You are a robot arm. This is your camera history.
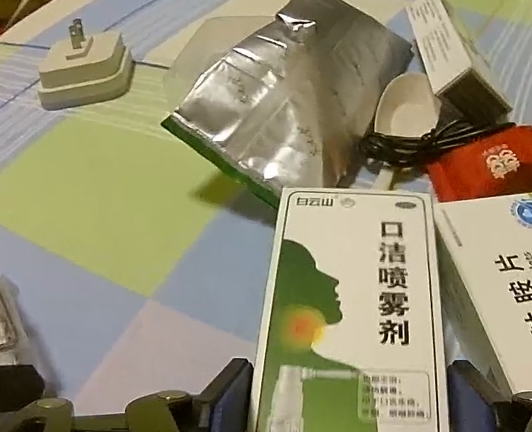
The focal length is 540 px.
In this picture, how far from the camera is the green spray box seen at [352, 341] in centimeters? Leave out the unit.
13.0
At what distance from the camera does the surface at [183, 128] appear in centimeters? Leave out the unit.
23.7
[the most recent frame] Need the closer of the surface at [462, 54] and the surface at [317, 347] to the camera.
surface at [317, 347]
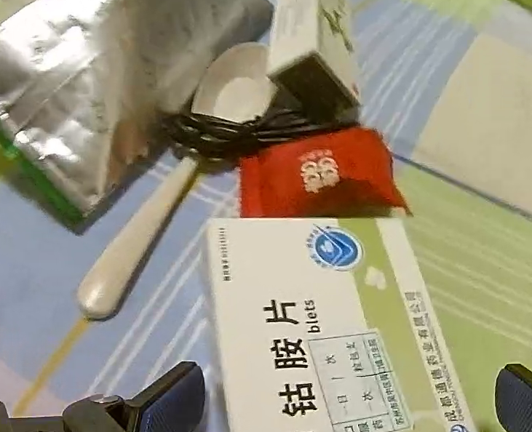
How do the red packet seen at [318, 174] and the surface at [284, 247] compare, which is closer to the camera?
surface at [284, 247]
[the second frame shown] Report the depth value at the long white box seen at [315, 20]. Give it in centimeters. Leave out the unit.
23.7
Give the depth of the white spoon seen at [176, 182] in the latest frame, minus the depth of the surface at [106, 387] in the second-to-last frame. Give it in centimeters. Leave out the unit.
3.0
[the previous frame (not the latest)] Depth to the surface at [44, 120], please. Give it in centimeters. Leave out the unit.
33.1
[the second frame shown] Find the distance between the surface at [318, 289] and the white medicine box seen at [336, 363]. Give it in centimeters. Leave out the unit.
2.5
